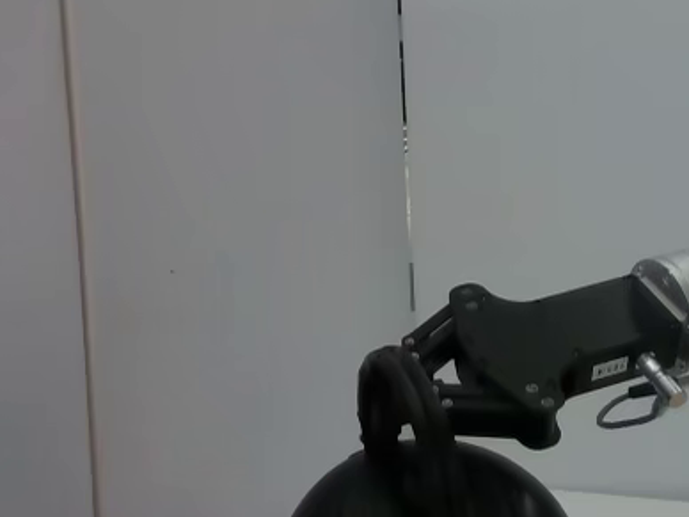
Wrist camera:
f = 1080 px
depth of the spot at (316, 370) = 835 mm
sensor-to-spot at (634, 11) distance = 870 mm
measured depth of the spot at (538, 388) = 446 mm
the spot at (68, 38) distance from viewpoint = 633 mm
